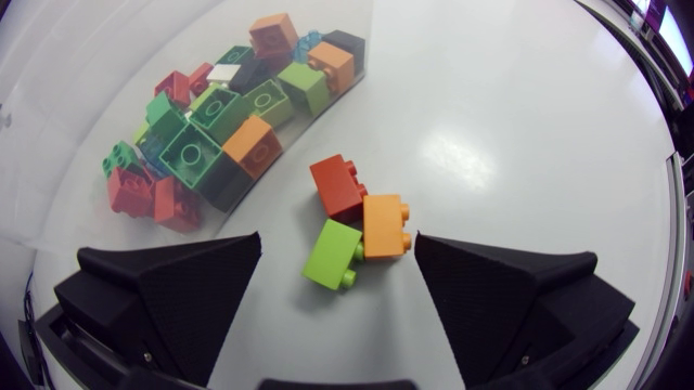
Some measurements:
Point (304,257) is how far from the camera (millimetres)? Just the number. 145
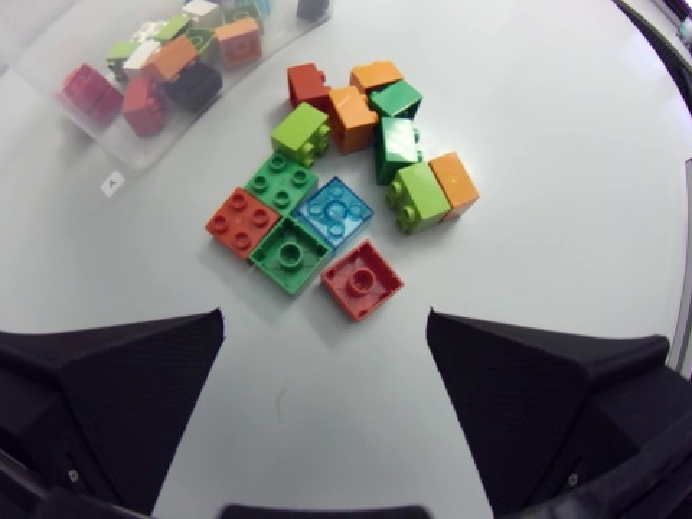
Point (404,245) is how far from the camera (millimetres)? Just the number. 197
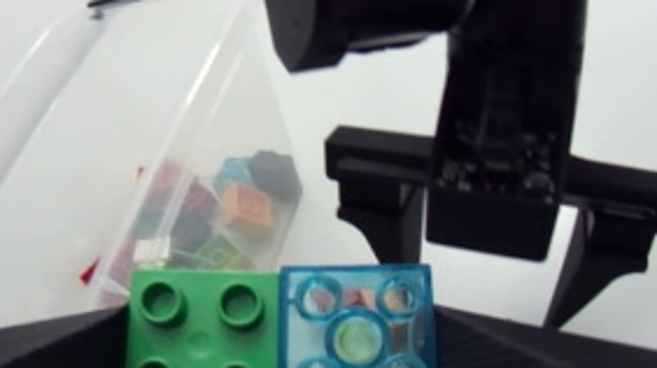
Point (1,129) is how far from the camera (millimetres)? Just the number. 312
